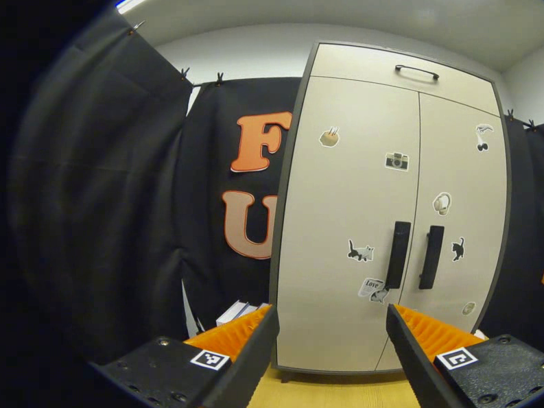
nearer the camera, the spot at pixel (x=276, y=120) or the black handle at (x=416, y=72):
the black handle at (x=416, y=72)
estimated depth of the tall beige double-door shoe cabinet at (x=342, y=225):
16 inches
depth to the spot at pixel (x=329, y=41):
17 inches
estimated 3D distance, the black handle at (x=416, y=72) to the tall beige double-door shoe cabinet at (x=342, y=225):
19 inches
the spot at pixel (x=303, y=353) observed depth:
17 inches
